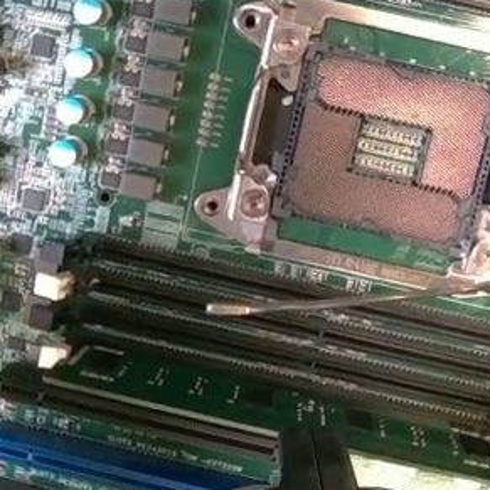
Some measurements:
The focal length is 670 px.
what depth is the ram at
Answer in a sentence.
It's roughly 20.0cm from the lens.
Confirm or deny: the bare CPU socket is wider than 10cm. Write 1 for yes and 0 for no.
0
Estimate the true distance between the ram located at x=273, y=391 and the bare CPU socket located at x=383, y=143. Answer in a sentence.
The distance is about 8.1cm.
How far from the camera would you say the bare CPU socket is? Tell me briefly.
Roughly 19.5cm from the viewpoint.
